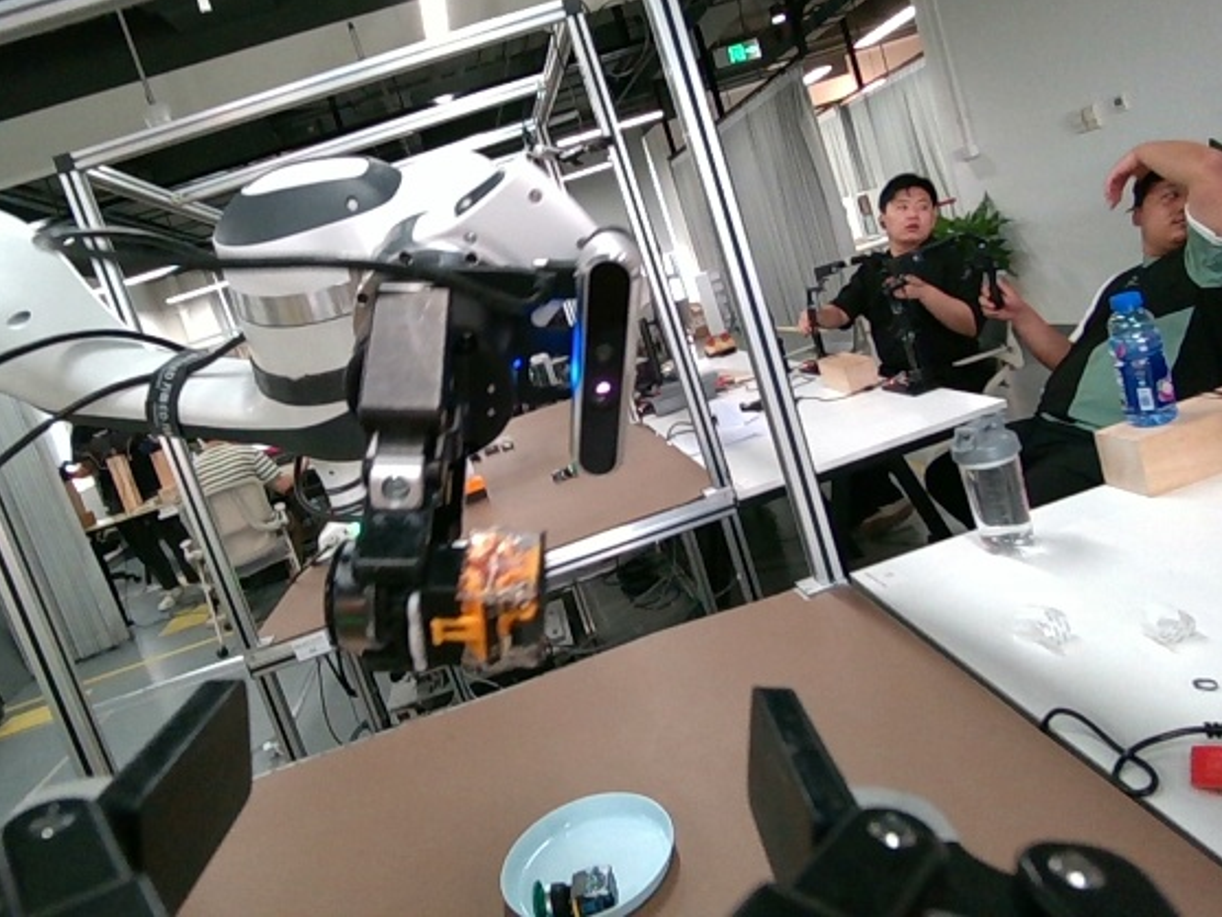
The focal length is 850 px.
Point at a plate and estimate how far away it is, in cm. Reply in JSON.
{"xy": [624, 830], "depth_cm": 88.6}
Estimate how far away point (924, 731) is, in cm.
91.6
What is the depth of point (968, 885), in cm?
10.1
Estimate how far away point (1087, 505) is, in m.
1.33
